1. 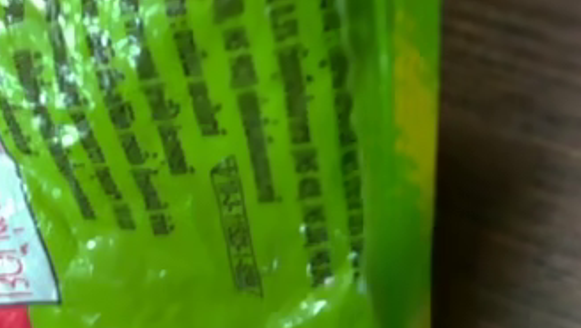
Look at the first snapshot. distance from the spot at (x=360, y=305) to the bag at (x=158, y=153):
34 mm
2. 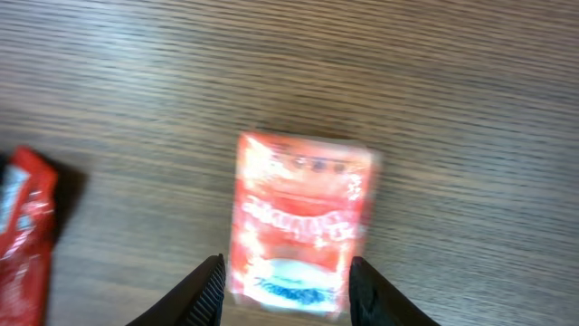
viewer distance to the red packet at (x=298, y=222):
109 mm
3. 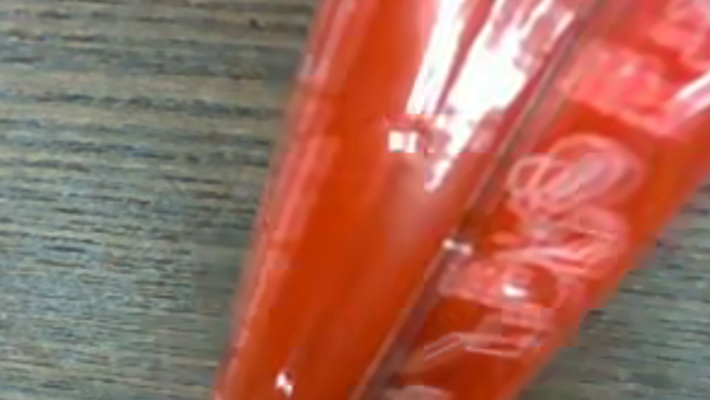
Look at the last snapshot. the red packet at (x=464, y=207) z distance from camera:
65 mm
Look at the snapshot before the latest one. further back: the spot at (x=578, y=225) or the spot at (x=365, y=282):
the spot at (x=578, y=225)
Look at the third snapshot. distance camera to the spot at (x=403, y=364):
72 mm
